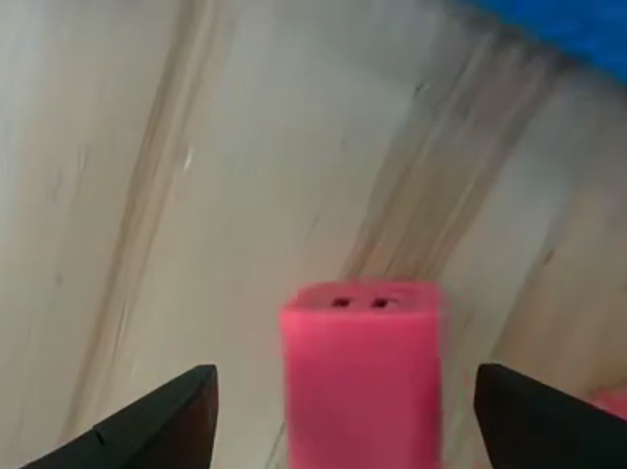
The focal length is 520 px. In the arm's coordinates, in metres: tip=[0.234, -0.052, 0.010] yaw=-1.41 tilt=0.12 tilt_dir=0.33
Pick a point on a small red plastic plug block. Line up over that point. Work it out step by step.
Small red plastic plug block: at (364, 384)
Where the gripper would land: (350, 382)
Gap right in the image: about 0.002 m
Gap up in the image: about 0.003 m
Image right, in the arm's axes = (cos(yaw), sin(yaw)) = (cos(-1.41), sin(-1.41)) = (0.160, -0.987)
Image up, in the arm's axes = (-sin(yaw), cos(yaw)) = (0.987, 0.160)
Move = gap right * image right + gap up * image up = 0.002 * (0.160, -0.987) + 0.003 * (0.987, 0.160) = (0.003, -0.001) m
Target = tip + move = (0.234, -0.052) + (0.003, -0.001) = (0.237, -0.053) m
Distance to move = sqrt(0.003^2 + (-0.001)^2) = 0.003 m
Lined up to begin with (within 0.02 m)? 0.003 < 0.02, so yes
